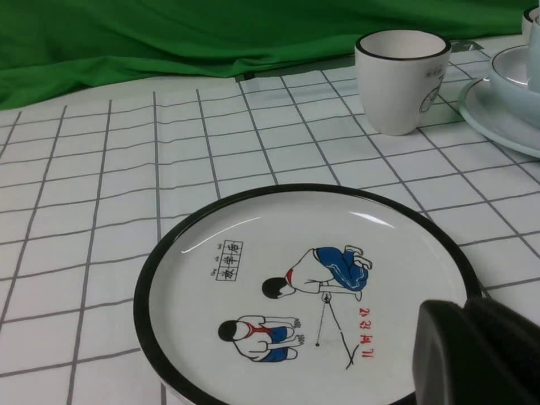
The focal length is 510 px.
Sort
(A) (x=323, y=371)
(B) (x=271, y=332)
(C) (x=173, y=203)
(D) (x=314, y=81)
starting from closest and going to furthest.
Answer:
(A) (x=323, y=371), (B) (x=271, y=332), (C) (x=173, y=203), (D) (x=314, y=81)

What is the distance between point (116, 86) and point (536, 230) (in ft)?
1.492

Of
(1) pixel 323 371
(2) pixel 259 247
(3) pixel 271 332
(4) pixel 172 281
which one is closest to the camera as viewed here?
(1) pixel 323 371

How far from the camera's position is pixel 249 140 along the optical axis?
46.7 centimetres

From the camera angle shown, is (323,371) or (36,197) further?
(36,197)

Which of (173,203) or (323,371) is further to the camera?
(173,203)

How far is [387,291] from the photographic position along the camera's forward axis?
298mm

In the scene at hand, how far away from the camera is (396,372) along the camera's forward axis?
25.2 cm

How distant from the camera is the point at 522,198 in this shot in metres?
0.376

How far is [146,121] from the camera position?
51.0 cm

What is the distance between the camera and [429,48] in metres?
0.443

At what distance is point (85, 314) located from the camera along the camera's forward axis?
0.302m

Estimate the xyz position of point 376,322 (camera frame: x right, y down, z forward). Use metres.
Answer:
(0.058, 0.066, 0.280)

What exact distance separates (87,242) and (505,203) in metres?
0.301

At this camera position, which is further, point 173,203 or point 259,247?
point 173,203

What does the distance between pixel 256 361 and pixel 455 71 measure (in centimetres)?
43.4

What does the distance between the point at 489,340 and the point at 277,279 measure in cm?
21.5

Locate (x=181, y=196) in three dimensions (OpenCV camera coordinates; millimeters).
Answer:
(-70, -5, 399)

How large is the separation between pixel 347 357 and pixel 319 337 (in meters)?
0.019

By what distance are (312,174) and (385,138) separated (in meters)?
0.087

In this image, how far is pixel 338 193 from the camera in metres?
0.354

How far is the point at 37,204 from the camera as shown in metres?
0.399

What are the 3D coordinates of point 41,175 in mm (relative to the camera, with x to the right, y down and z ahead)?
(-196, -23, 434)
